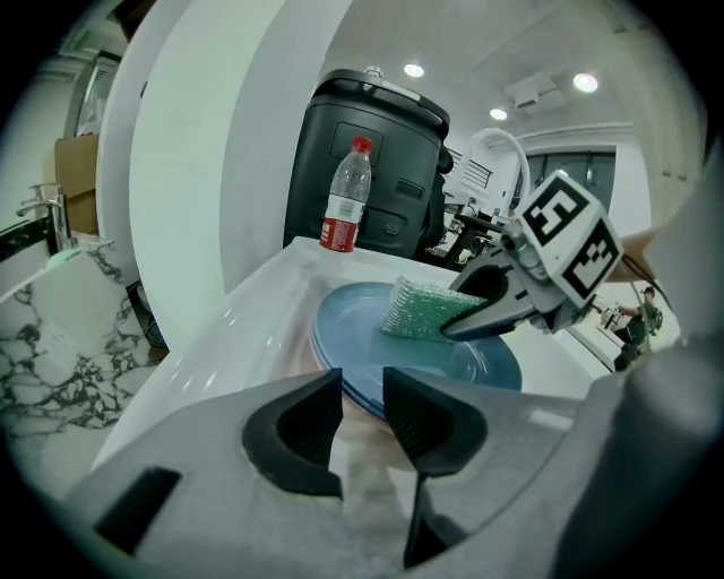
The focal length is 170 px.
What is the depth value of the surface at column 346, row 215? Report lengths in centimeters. 26.0 cm
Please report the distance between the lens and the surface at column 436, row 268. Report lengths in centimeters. 42.1 cm
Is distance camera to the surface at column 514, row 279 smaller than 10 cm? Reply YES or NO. NO
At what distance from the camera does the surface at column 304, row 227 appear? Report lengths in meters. 0.555 m
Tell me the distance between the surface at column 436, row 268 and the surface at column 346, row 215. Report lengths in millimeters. 277 mm
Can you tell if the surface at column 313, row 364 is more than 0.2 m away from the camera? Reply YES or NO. NO
